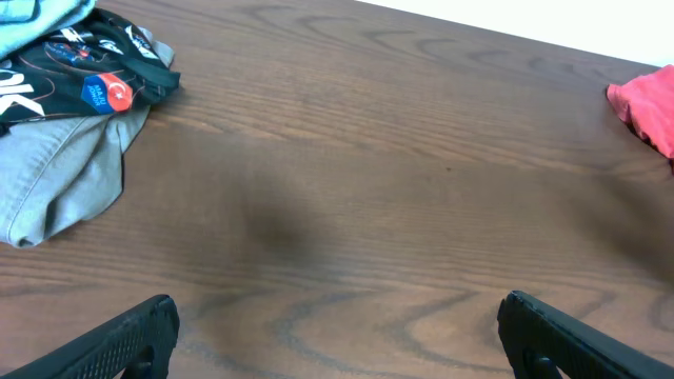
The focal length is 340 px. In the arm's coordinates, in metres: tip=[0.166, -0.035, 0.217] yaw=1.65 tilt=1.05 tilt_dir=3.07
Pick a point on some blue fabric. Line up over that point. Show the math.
Blue fabric: at (24, 31)
Spot straight below the gripper: (267, 377)
Error right in the image ≈ -0.228 m
Error up in the image ≈ 0.232 m
Image right, in the arm's axes = (cos(yaw), sin(yaw)) = (cos(1.65), sin(1.65)) = (-0.079, 0.997)
Image up, in the arm's axes = (-sin(yaw), cos(yaw)) = (-0.997, -0.079)
Move = error right * image right + error up * image up = -0.228 * (-0.079, 0.997) + 0.232 * (-0.997, -0.079) = (-0.213, -0.246) m
Goal = tip + move = (0.166, -0.035) + (-0.213, -0.246) = (-0.047, -0.281) m
Distance to move = sqrt((-0.213)^2 + (-0.246)^2) = 0.325 m
Lined up already (within 0.02 m)? 0.325 >= 0.02, so no
